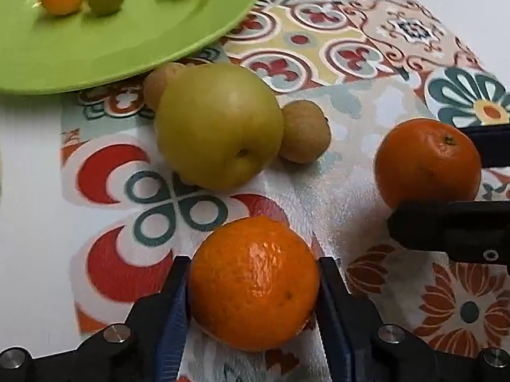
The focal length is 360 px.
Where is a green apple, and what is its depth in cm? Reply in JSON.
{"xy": [219, 121], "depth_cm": 12.2}
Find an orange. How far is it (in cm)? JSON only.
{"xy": [252, 275], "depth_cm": 9.3}
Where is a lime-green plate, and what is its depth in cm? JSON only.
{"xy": [16, 49], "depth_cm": 19.3}
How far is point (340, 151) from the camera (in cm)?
16.8
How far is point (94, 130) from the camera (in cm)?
16.8
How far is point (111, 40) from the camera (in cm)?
20.2
